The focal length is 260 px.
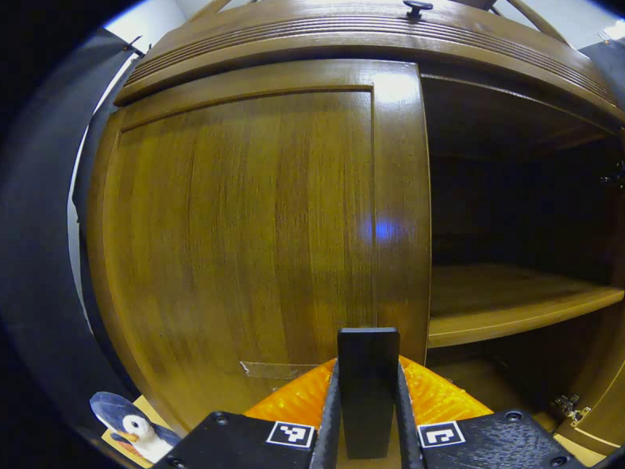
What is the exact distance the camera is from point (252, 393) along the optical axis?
0.147 meters

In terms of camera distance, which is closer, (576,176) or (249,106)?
(249,106)

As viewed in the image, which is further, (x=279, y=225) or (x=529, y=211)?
(x=529, y=211)

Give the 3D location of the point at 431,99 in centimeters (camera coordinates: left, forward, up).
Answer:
(-9.1, 17.0, 13.3)

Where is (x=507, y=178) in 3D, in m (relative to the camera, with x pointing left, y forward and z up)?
(-0.356, 0.362, 0.130)

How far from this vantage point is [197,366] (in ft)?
0.495

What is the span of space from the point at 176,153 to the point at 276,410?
17.0cm

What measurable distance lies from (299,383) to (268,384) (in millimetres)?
59

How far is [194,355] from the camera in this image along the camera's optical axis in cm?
15.1

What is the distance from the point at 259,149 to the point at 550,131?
0.963 ft

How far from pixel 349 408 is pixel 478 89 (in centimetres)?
26.0

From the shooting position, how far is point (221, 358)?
149 mm

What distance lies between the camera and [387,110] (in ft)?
0.420

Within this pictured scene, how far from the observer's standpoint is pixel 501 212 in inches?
15.47

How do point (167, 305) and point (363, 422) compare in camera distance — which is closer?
point (363, 422)

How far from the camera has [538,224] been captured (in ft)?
0.916

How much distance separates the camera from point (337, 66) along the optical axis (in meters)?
0.131
